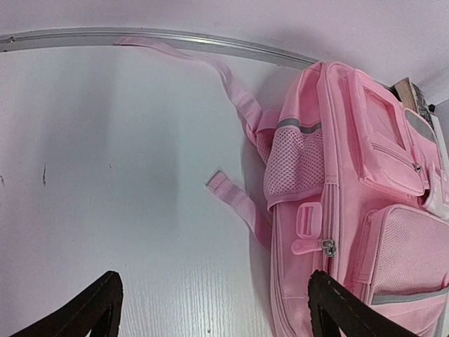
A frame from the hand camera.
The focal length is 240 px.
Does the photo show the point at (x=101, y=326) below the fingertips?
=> Yes.
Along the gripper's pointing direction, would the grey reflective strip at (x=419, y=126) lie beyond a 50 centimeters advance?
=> No.
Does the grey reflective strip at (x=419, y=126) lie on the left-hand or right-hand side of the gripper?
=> Right.
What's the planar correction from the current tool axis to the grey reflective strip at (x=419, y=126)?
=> Right 31.9 centimeters, up 2.0 centimeters.
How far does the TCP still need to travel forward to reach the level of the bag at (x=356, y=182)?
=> 11.0 centimeters.
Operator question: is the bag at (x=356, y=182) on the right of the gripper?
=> Yes.
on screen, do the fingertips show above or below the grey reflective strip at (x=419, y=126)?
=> Below.
